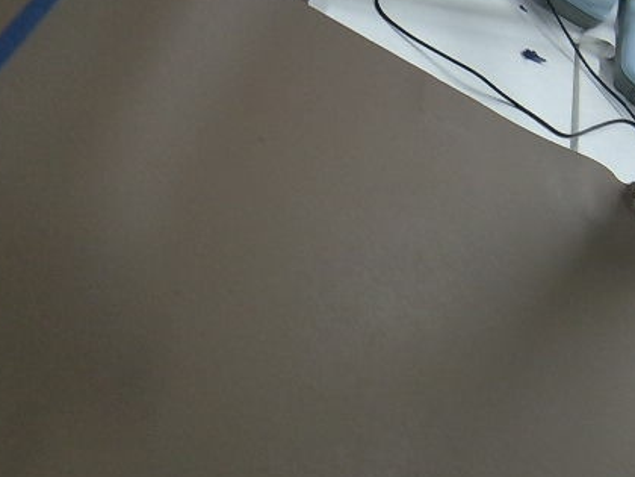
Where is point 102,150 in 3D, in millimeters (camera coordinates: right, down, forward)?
(-95, -39, 317)

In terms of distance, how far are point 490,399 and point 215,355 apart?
5.44 inches

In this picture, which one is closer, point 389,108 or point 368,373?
point 368,373

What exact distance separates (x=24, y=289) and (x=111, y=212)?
4.9 cm

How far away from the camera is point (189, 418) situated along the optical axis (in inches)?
10.82

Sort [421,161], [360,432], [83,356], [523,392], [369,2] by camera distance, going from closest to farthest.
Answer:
[83,356]
[360,432]
[523,392]
[421,161]
[369,2]

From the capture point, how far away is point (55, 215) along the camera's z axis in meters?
0.293

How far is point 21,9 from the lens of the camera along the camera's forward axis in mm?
336

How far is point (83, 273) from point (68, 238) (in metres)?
0.016

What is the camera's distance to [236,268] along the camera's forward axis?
0.316 metres

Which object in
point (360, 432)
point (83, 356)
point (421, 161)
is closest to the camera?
point (83, 356)

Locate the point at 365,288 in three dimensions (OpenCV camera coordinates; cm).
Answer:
(2.3, 2.4, 34.0)

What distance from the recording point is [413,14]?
65.2 cm

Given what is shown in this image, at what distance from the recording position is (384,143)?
396mm

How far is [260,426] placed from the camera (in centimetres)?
28.4

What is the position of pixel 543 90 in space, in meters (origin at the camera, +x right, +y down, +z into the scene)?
(0.224, -0.147, 0.683)

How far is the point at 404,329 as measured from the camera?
1.110 feet

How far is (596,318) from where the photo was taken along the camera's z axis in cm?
39.9

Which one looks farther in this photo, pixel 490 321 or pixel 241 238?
pixel 490 321

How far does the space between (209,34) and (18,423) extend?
8.67 inches

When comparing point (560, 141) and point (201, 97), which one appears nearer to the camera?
point (201, 97)

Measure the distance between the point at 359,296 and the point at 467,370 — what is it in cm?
6.6
